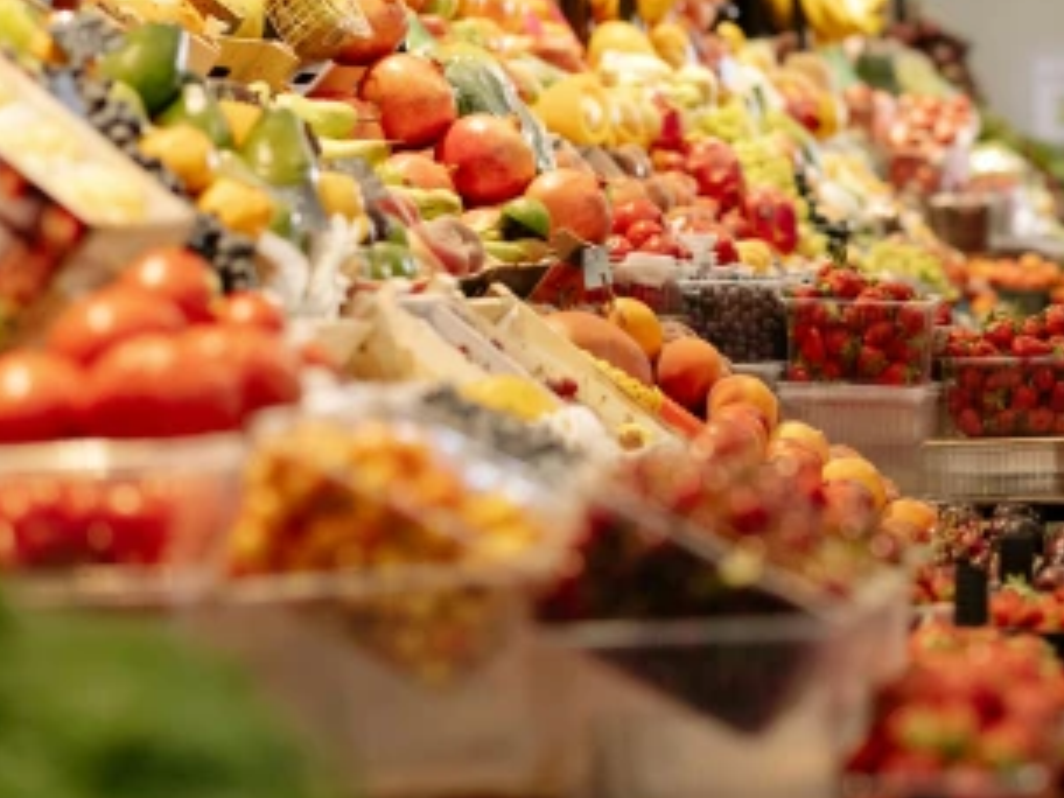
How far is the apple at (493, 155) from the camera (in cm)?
443.8
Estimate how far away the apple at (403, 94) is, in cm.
451.6
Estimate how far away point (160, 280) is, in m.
2.256
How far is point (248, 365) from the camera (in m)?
2.127
